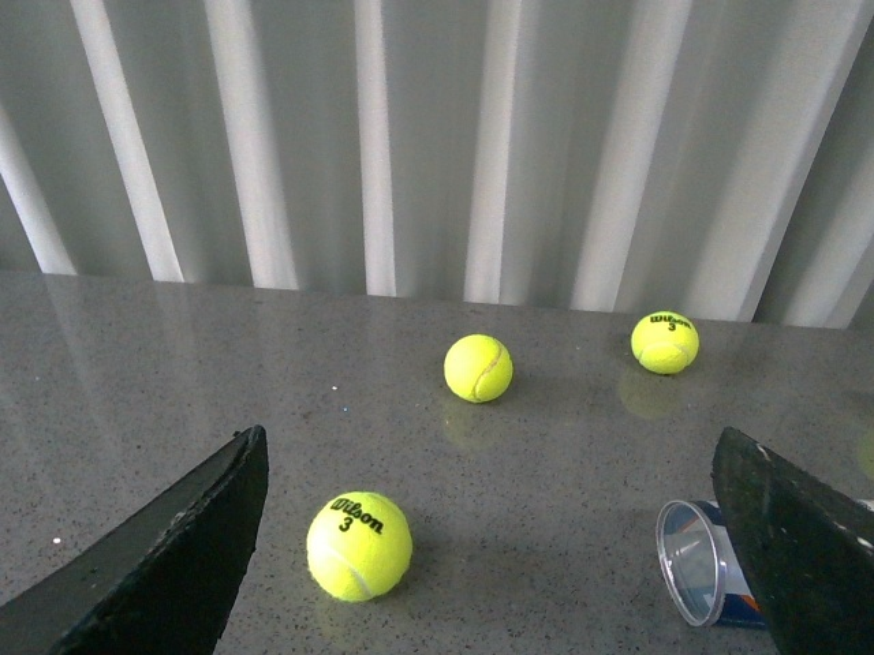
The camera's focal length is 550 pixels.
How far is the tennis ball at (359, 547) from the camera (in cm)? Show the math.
True size ≈ 6.6 cm
Edge pixels: (359, 491), (359, 602)
Apparent size = 602 - 491 = 111 px
Distance from the camera = focal length * true size / apparent size = 550 * 6.6 / 111 = 32.7 cm
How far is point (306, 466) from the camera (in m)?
0.459
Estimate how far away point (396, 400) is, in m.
0.539
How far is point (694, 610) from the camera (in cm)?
35.4
